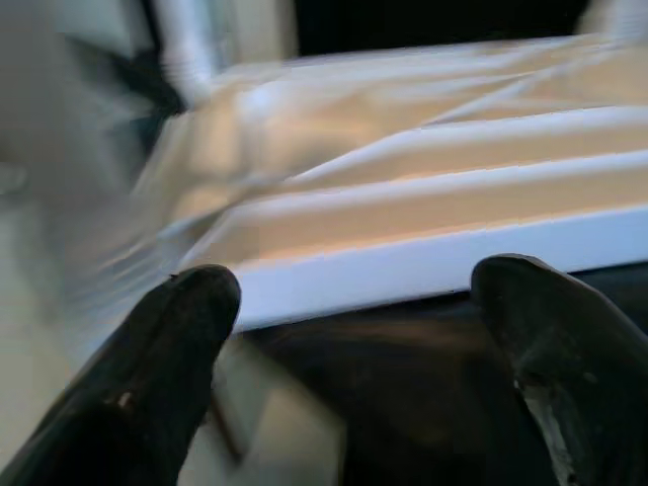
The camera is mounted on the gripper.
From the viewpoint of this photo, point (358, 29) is 84.9 cm away.
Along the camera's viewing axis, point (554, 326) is 7.0 cm out.
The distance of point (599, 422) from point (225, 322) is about 7.0 cm.
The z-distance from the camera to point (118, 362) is 6.1 cm.
